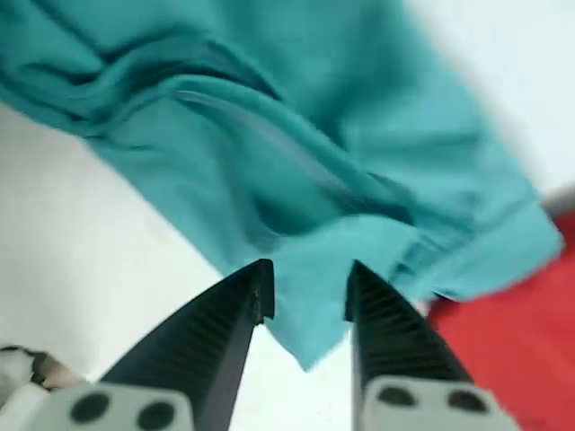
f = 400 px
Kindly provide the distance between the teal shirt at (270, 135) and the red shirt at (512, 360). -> 144 millimetres
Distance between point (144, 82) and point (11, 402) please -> 192 millimetres
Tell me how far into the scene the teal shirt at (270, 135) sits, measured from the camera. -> 158 millimetres
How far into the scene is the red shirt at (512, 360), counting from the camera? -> 180 millimetres
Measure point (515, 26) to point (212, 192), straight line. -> 128 millimetres
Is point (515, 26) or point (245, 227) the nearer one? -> point (515, 26)
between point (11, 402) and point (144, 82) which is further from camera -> point (11, 402)
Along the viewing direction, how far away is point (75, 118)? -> 162 millimetres
